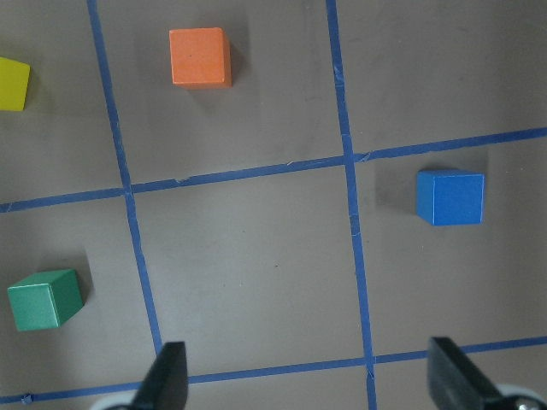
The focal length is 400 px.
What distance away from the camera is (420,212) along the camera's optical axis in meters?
0.42

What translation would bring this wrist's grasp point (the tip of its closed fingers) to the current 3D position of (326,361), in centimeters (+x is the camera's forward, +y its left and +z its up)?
(31.2, -4.8, -12.9)

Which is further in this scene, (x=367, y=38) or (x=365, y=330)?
(x=365, y=330)

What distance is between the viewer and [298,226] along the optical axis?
444 millimetres

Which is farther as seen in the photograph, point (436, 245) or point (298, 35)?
point (436, 245)

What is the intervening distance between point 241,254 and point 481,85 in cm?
31.3

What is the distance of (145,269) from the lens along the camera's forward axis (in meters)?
0.46

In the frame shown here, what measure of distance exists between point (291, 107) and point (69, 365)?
16.00 inches

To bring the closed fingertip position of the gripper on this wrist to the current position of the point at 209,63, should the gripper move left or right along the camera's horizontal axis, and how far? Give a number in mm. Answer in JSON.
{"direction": "left", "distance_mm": 72}

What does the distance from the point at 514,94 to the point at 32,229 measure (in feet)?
1.79

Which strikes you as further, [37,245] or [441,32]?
[37,245]

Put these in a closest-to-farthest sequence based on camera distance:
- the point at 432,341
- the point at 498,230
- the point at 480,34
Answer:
the point at 432,341 → the point at 480,34 → the point at 498,230

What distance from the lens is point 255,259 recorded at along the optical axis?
17.79 inches

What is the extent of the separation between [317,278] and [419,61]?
0.841 feet

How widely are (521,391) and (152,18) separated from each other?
23.39 inches

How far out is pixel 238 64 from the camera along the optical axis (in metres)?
0.41

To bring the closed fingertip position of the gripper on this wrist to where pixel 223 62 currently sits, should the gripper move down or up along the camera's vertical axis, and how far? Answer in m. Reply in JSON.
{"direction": "up", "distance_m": 0.190}

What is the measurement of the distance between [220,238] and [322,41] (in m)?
0.24

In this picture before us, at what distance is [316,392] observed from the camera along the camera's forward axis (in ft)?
1.57

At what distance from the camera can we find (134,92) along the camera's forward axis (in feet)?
1.39

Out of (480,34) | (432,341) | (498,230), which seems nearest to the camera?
(432,341)

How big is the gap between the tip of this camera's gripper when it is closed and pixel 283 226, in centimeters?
28.6

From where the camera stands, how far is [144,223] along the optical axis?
17.65 inches

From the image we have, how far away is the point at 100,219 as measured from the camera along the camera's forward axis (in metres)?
0.45

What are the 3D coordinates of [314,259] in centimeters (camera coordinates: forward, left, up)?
(45.0, -4.4, -6.1)

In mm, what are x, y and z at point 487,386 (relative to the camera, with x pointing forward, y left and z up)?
(111, -60, -51)

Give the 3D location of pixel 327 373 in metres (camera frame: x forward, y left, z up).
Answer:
(0.475, -0.063, -0.202)
